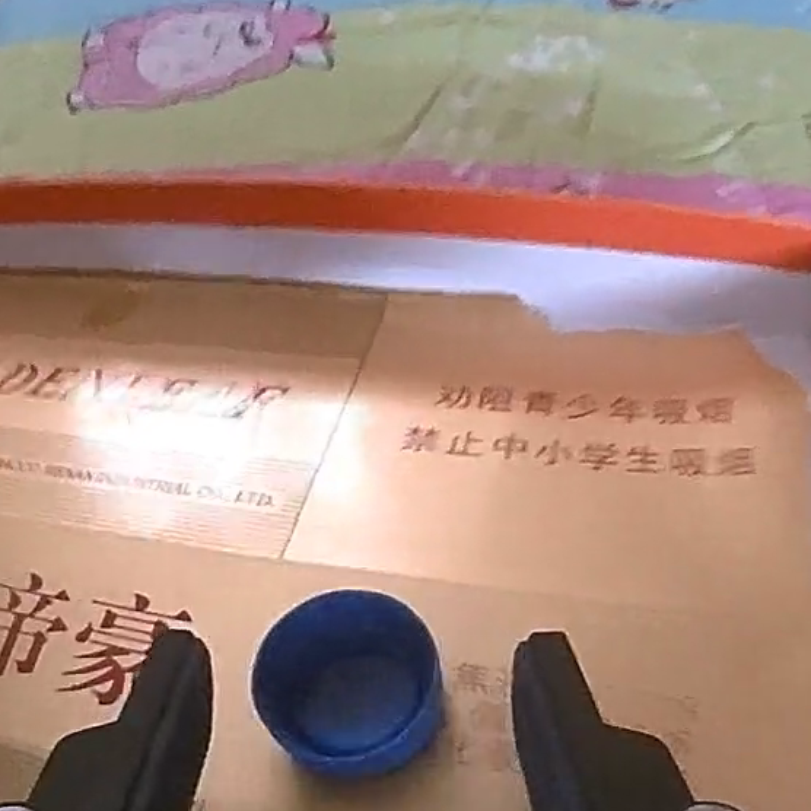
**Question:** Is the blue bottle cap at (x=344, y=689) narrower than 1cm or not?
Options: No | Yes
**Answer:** No

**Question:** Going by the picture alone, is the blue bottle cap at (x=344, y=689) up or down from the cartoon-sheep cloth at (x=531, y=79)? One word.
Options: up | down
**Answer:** down

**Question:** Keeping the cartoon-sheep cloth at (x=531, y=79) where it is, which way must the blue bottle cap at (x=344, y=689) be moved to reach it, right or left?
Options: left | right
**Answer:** right

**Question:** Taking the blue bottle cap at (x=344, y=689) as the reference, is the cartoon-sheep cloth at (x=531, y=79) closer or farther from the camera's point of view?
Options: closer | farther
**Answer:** farther

